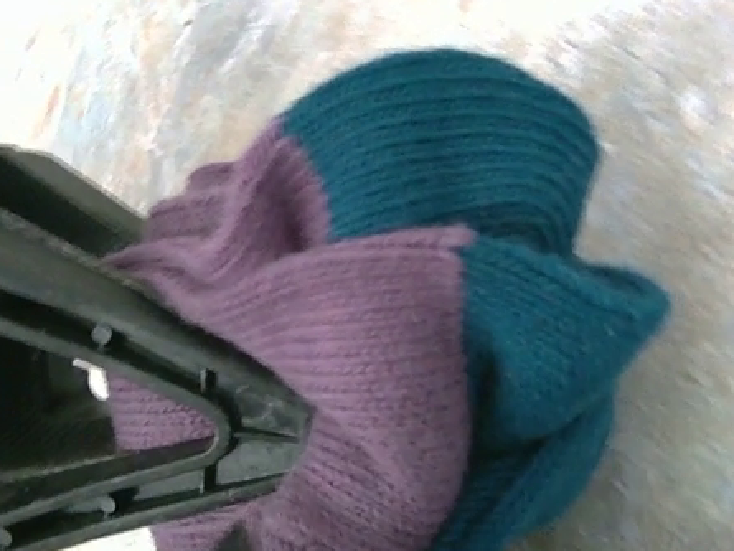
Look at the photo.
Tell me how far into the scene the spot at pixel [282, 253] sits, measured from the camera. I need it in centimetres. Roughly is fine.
That's 8 centimetres.
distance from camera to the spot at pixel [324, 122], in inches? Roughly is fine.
3 inches from the camera.
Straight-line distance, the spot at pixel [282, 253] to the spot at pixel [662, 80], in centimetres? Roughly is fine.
That's roughly 6 centimetres.
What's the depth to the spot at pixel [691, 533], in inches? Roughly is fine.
3 inches.
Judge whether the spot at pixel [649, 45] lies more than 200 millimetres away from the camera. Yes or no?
no
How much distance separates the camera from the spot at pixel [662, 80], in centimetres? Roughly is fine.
I'd say 10 centimetres.
